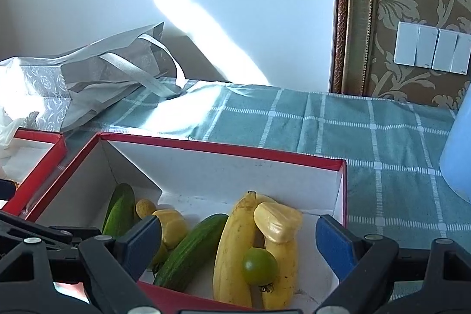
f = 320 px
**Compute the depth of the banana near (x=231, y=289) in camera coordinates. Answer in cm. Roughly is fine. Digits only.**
27

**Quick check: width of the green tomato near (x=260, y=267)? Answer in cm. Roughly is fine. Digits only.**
3

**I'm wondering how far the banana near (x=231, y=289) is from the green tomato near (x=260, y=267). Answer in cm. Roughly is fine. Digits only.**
4

